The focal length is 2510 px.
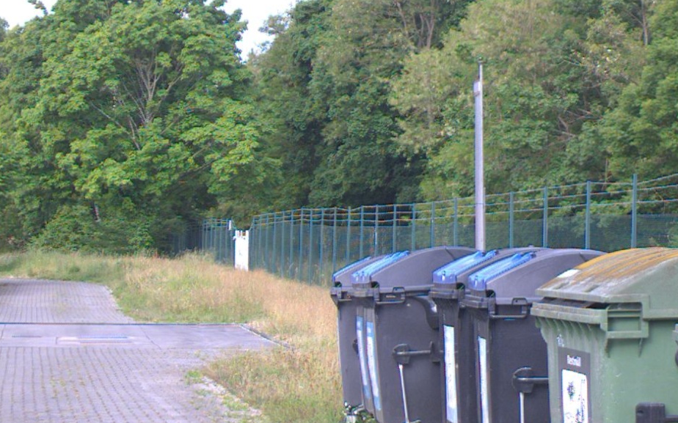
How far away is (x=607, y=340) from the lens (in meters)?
10.5

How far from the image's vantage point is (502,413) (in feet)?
47.8

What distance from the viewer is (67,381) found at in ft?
95.8

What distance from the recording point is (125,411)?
2383 centimetres
